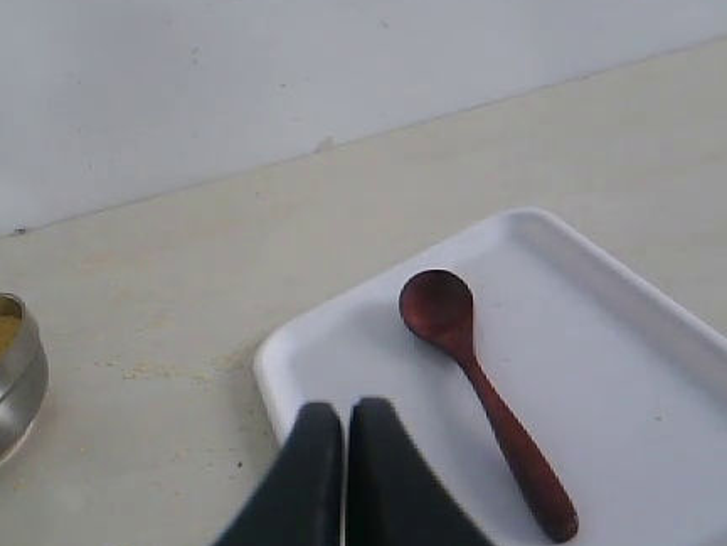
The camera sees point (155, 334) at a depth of 0.566 meters.
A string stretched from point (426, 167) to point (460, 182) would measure 0.045 meters.
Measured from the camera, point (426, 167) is 0.622 meters away.
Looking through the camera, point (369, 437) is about 0.103 meters away.
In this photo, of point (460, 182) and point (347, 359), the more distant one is point (460, 182).
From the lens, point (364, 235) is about 0.574 meters away.
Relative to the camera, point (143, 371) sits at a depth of 0.535 meters.
